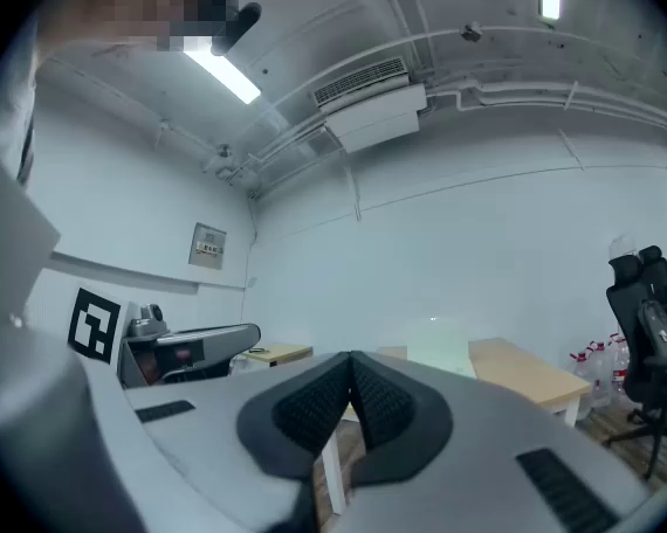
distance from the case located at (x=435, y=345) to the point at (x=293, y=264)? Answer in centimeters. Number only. 186.9
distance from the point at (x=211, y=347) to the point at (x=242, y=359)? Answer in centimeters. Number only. 263.7
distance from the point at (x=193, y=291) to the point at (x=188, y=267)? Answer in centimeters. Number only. 31.7
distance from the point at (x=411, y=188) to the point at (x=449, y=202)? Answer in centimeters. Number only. 42.9
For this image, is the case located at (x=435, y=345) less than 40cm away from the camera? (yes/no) No.
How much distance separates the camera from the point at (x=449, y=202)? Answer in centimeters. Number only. 142.1
